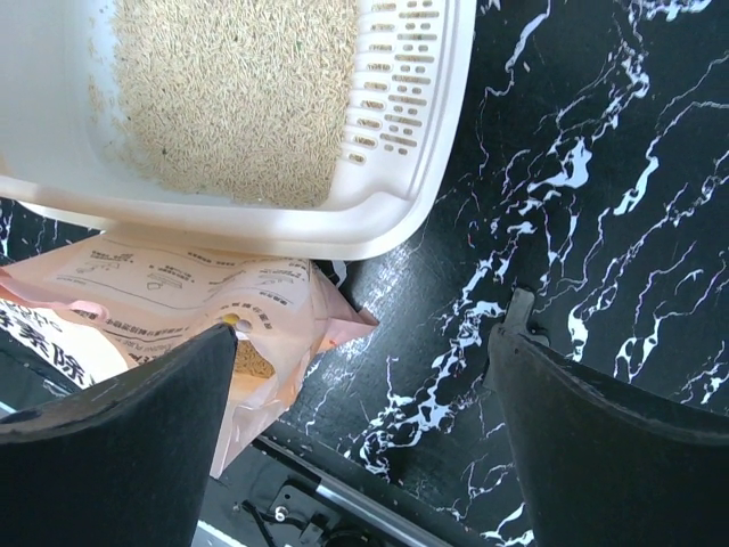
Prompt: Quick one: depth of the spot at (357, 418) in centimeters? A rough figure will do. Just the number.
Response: 45

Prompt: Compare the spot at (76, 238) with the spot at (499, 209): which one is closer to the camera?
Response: spot at (499, 209)

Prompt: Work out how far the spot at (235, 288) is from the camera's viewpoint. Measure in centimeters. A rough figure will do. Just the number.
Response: 29

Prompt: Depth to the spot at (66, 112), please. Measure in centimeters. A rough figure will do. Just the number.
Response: 40

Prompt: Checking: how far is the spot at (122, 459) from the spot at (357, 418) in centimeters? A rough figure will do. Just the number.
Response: 38

